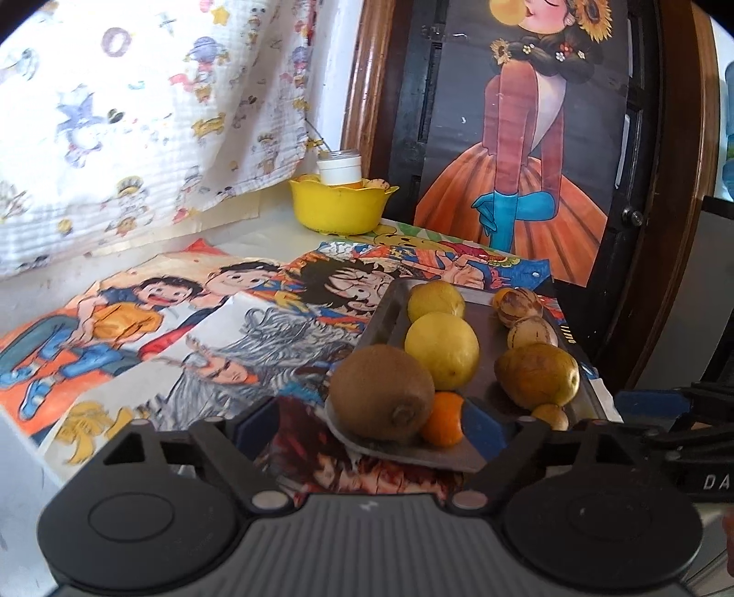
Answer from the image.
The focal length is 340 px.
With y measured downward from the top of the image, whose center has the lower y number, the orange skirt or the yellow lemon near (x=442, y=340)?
The orange skirt

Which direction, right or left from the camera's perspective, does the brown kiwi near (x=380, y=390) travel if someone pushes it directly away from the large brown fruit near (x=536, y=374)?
Left

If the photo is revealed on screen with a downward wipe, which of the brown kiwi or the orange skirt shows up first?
The orange skirt

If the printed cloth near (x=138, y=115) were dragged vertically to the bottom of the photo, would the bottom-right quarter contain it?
No

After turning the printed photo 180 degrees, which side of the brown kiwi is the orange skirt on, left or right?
Left

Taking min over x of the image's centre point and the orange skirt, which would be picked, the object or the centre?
The centre

